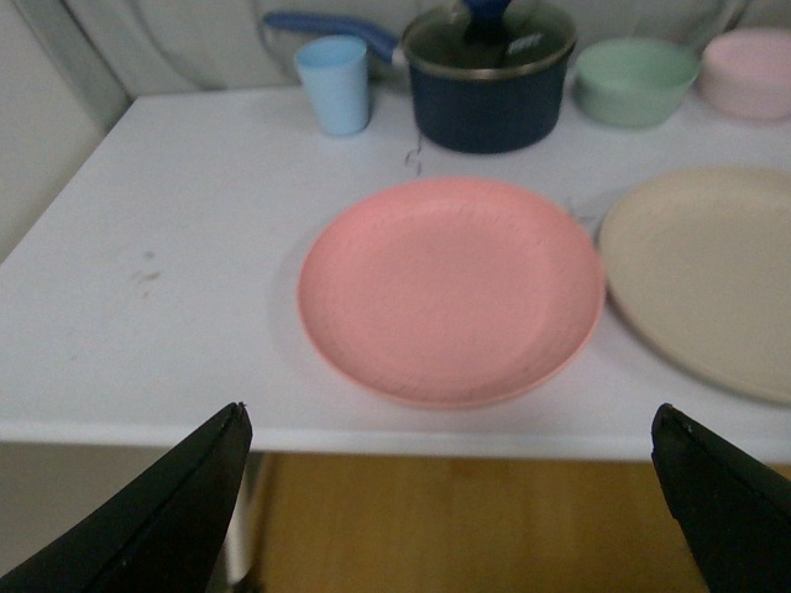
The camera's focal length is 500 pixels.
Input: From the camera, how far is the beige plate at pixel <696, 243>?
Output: ~15.6 in
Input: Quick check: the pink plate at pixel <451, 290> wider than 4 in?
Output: yes
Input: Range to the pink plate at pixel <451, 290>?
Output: ~16.0 in
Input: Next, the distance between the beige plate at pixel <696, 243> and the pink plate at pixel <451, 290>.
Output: ~7.9 in
